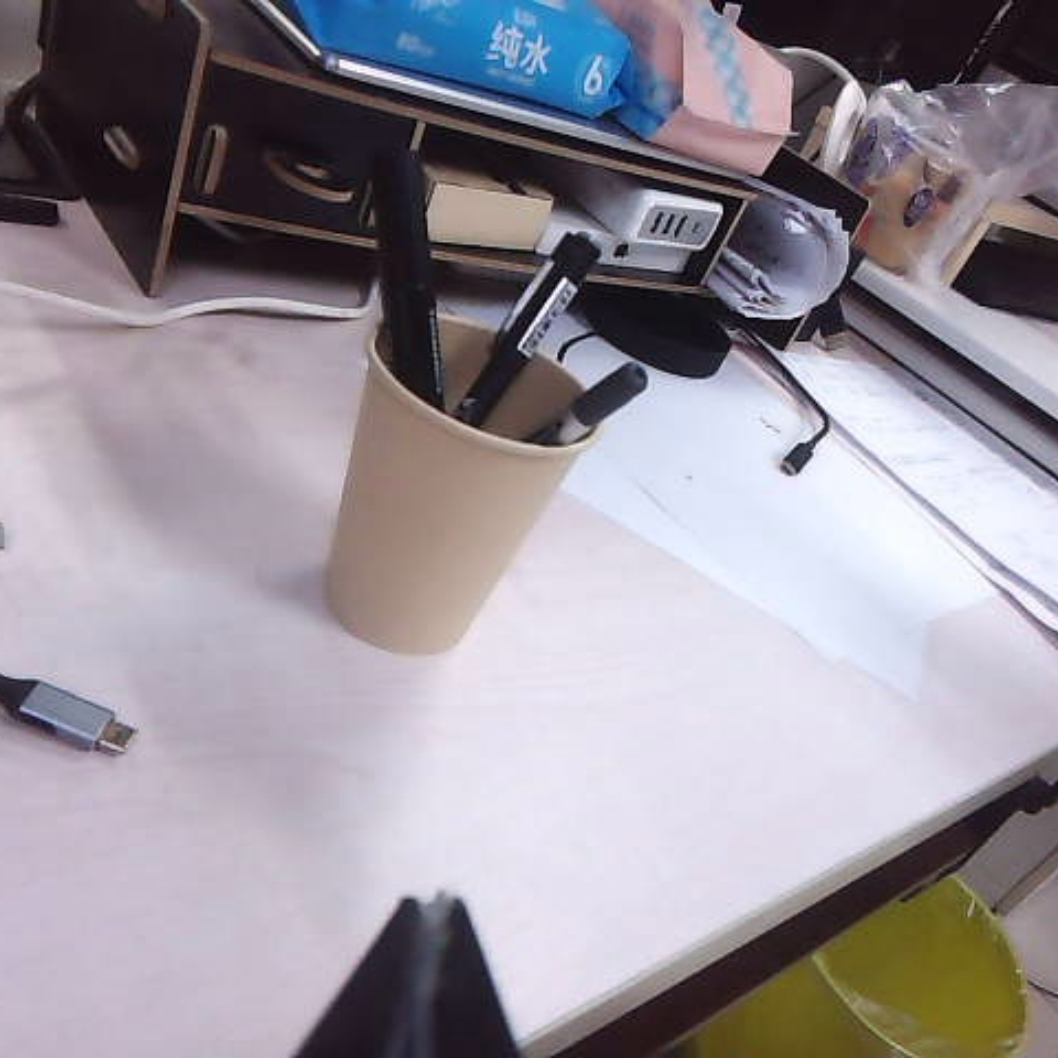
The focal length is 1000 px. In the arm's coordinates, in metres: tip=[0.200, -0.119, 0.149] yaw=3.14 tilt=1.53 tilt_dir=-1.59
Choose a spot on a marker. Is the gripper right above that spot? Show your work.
Marker: pixel (408, 274)
Going straight down, the gripper lands: below the picture
Error right in the picture ≈ -0.025 m
Error up in the picture ≈ 0.222 m
Picture right, in the arm's axes = (cos(yaw), sin(yaw)) = (cos(3.14), sin(3.14)) = (-1.000, 0.002)
Picture up, in the arm's axes = (-sin(yaw), cos(yaw)) = (-0.002, -1.000)
Move = error right × picture right + error up × picture up = -0.025 × (-1.000, 0.002) + 0.222 × (-0.002, -1.000) = (0.025, -0.222) m
New position = tip + move = (0.200, -0.119) + (0.025, -0.222) = (0.225, -0.341) m
Distance to move = √(0.025² + (-0.222)²) = 0.223 m
Lined up (within 0.02 m)? 0.223 ≥ 0.02, so no
